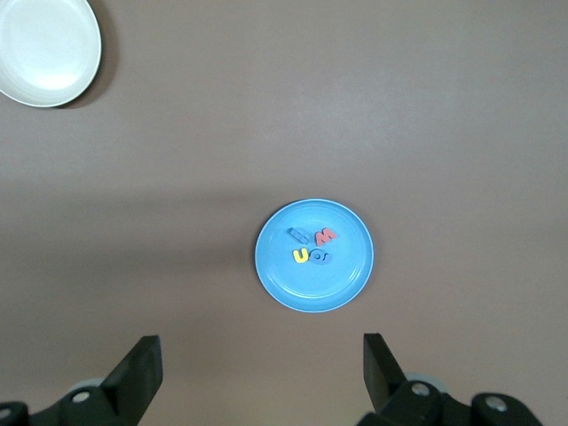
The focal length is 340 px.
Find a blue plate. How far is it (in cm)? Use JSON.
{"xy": [316, 279], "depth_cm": 59.9}
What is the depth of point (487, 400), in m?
0.097
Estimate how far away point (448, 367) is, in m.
0.634
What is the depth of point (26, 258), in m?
0.601
